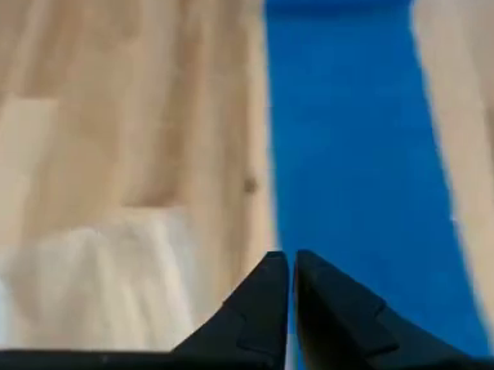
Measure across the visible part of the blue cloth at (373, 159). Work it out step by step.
Real span ≈ 10.0 cm
Opposite edges: (275, 178), (436, 147)
Span in pixels = sqrt((436 - 275)^2 + (178 - 147)^2) = 164 px
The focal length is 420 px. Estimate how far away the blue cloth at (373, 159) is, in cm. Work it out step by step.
Distance = focal length * real span / span in pixels = 420 * 10.0 / 164 = 25.6 cm
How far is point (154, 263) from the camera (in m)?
0.23
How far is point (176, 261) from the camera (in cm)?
23.2
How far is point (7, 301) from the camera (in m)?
0.23
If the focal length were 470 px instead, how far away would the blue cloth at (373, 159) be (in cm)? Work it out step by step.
Distance = focal length * real span / span in pixels = 470 * 10.0 / 164 = 28.7 cm
